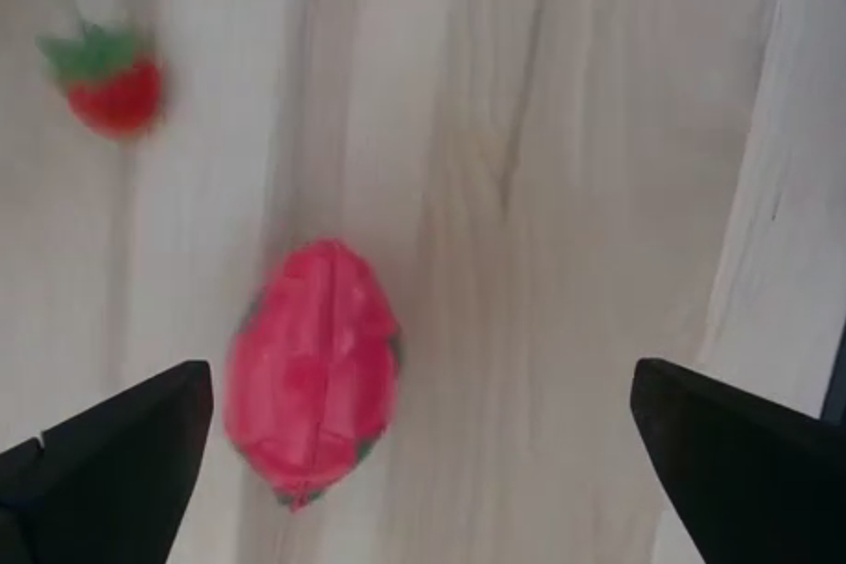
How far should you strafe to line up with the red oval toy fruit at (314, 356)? 2.5 centimeters left
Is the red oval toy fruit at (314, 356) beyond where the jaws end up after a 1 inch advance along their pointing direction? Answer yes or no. yes
